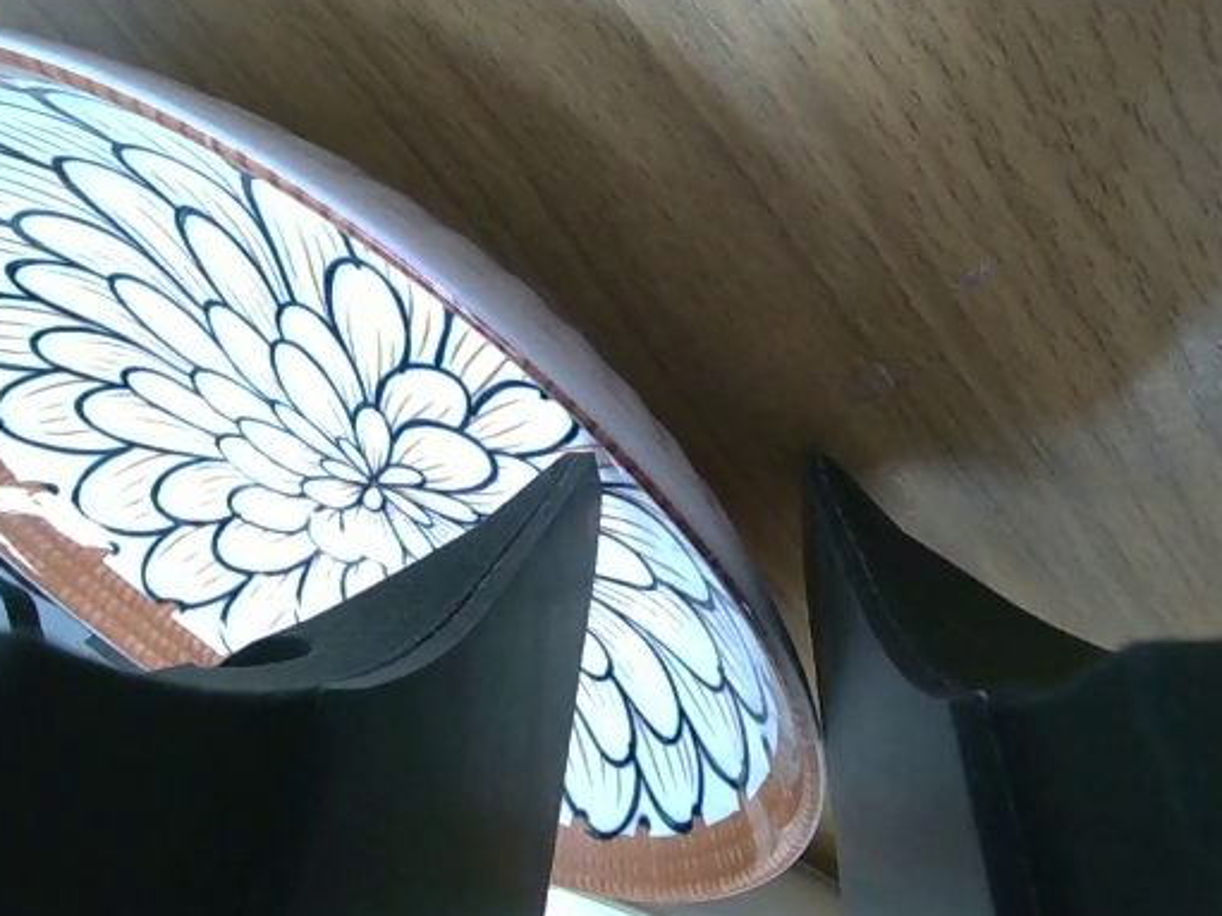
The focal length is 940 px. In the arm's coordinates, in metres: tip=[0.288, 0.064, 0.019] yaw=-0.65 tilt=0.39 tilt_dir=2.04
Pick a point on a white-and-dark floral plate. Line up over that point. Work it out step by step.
White-and-dark floral plate: at (254, 386)
Where the gripper would land: (714, 447)
Offset right in the picture ≈ -0.086 m
Offset up in the picture ≈ -0.003 m
Picture right, in the arm's axes = (cos(yaw), sin(yaw)) = (cos(-0.65), sin(-0.65)) = (0.796, -0.605)
Picture up, in the arm's axes = (-sin(yaw), cos(yaw)) = (0.605, 0.796)
Move = offset right × picture right + offset up × picture up = -0.086 × (0.796, -0.605) + (-0.003) × (0.605, 0.796) = (-0.070, 0.050) m
Goal = tip + move = (0.288, 0.064) + (-0.070, 0.050) = (0.218, 0.114) m
Length of the move = √((-0.070)² + 0.050²) = 0.086 m
Lined up already (within 0.02 m)? 0.086 ≥ 0.02, so no
